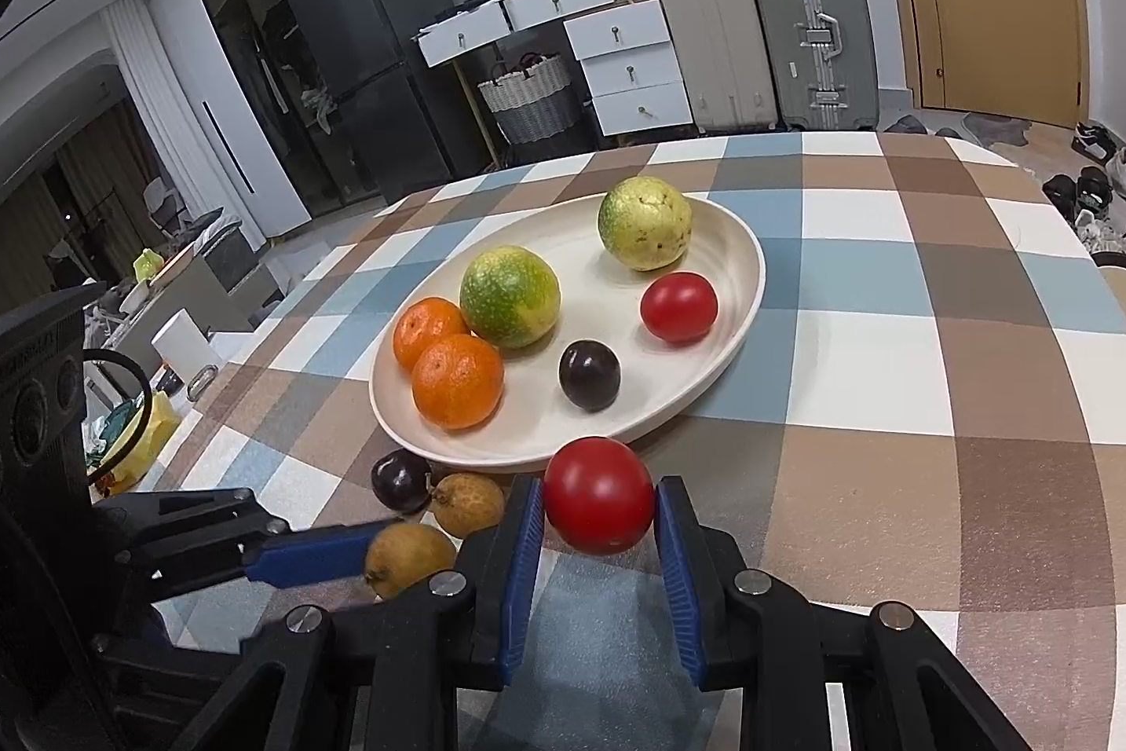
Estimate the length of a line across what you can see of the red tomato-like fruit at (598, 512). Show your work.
Actual span ≈ 3.0 cm
Opposite edges: (598, 437), (598, 555)
Span in the image = 555 − 437 = 118 px
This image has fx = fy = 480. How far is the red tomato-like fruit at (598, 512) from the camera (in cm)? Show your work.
Depth = focal length × actual span ÷ span in the image = 480 × 3.0 ÷ 118 = 12.2 cm
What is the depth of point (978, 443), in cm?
13.0
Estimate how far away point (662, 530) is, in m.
0.109
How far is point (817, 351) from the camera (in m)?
0.185
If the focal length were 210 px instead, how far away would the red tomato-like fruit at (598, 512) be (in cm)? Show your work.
Depth = focal length × actual span ÷ span in the image = 210 × 3.0 ÷ 118 = 5.3 cm
